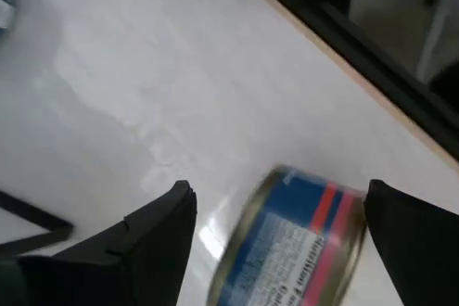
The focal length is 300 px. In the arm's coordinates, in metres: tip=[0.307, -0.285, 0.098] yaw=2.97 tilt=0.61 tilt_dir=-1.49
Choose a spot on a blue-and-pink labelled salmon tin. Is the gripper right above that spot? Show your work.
Blue-and-pink labelled salmon tin: pixel (291, 214)
Going straight down, the gripper lands at: (280, 197)
Offset right in the picture ≈ 0.004 m
Offset up in the picture ≈ -0.005 m
Picture right, in the arm's axes = (cos(yaw), sin(yaw)) = (cos(2.97), sin(2.97)) = (-0.985, 0.171)
Picture up, in the arm's axes = (-sin(yaw), cos(yaw)) = (-0.171, -0.985)
Move = offset right × picture right + offset up × picture up = 0.004 × (-0.985, 0.171) + (-0.005) × (-0.171, -0.985) = (-0.003, 0.006) m
Goal = tip + move = (0.307, -0.285) + (-0.003, 0.006) = (0.304, -0.279) m
Distance to move = √((-0.003)² + 0.006²) = 0.007 m
Lined up (within 0.02 m)? 0.007 < 0.02, so yes
